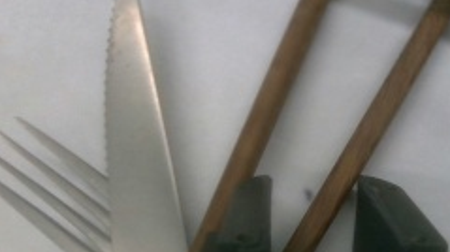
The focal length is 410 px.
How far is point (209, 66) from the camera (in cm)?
12.3
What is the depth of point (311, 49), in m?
0.121
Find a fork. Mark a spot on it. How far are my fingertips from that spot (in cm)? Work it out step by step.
Where the fingertips would meet: at (308, 204), depth: about 11.2 cm
Fork: at (83, 241), depth: about 11.9 cm
Forward = object depth - fingertip depth = 11.9 - 11.2 = 0.7 cm
Right of the fingertips: about -6.5 cm
Down from the fingertips: about 1.1 cm
Distance = sqrt(forward^2 + right^2 + down^2) = sqrt(0.7^2 + (-6.5)^2 + 1.1^2) = 6.6 cm
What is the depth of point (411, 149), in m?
0.113
